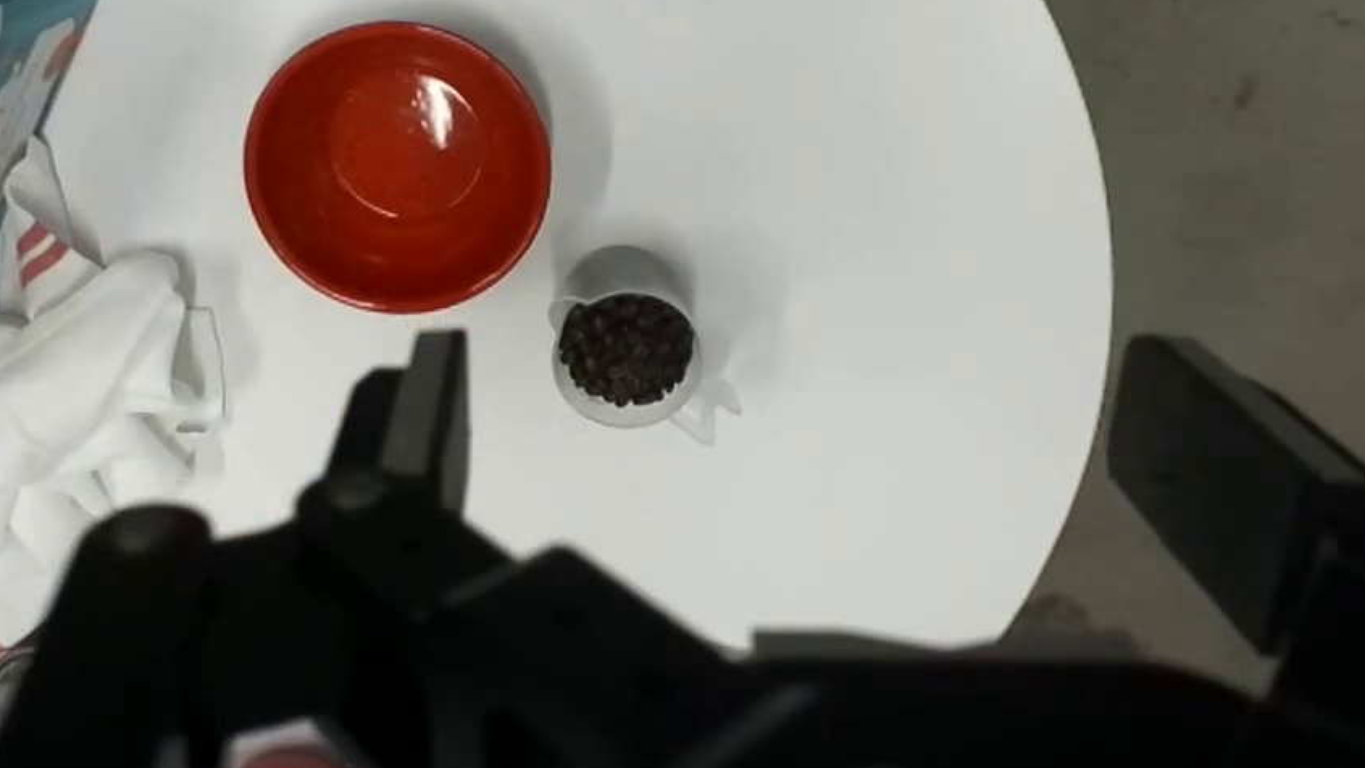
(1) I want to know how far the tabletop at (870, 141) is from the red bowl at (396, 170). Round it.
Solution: About 27cm.
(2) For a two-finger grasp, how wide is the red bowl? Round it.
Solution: About 16cm.
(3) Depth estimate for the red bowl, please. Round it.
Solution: About 68cm.
